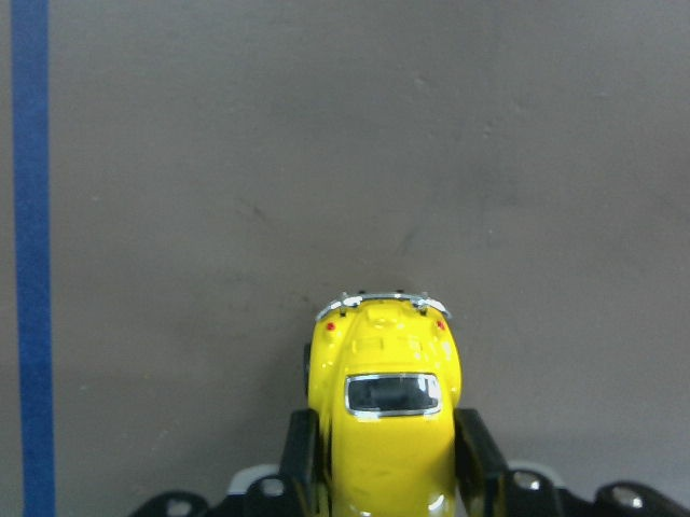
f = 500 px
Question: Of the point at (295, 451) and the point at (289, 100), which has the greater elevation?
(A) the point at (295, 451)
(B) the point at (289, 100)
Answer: (A)

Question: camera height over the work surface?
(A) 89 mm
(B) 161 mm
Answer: (B)

